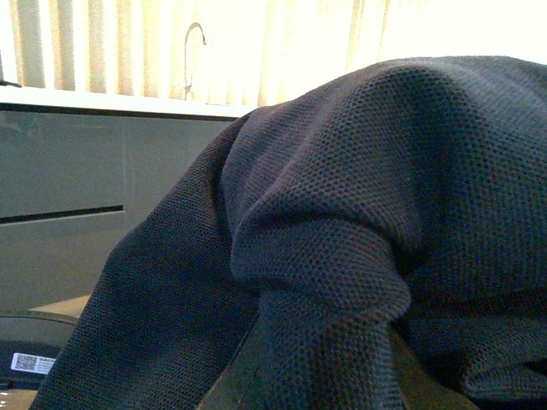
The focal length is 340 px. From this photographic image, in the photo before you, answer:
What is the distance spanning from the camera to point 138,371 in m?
0.100

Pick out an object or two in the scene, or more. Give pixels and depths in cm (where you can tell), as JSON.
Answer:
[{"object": "clothes", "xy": [343, 214], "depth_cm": 6.1}, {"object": "grey cabinet", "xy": [77, 196]}]

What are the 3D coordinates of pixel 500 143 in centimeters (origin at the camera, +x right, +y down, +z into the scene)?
(4.1, -1.2, 6.1)

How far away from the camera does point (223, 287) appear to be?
100 mm

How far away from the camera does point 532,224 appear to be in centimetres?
6.2

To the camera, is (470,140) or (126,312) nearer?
(470,140)

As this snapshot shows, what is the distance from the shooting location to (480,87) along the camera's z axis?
6.6cm

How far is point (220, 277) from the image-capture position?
0.329ft

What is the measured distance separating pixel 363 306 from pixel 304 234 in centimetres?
1.6

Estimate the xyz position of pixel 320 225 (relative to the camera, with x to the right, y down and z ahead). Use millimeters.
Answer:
(8, 3, 62)

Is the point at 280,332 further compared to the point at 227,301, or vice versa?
the point at 227,301

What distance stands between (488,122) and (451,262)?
0.089ft

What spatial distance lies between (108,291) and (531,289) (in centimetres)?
11.1

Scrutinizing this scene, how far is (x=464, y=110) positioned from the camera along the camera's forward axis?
0.203 ft

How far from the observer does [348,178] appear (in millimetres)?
62

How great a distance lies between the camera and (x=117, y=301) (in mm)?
104

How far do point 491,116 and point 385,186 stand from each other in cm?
2.3
